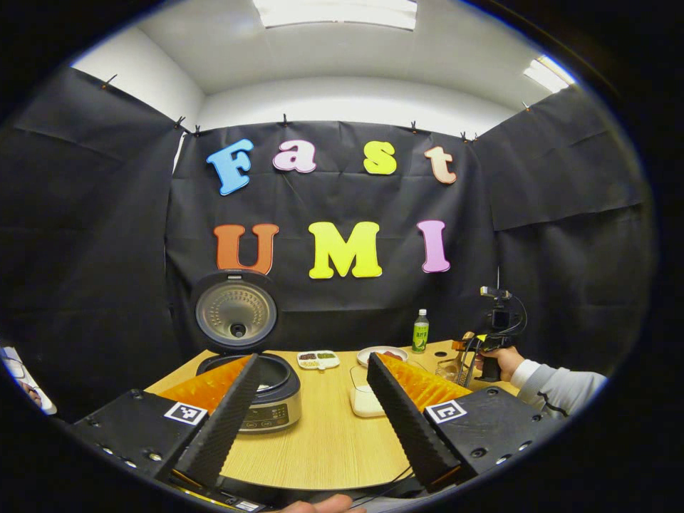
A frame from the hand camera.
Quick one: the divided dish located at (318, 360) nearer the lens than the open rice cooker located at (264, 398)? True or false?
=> false
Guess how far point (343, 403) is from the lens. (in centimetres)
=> 47.7 centimetres
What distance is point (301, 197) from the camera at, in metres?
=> 1.045 metres
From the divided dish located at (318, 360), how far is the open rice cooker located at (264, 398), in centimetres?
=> 48.8 centimetres
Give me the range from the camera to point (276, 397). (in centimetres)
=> 31.8 centimetres
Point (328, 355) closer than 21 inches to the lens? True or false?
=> false
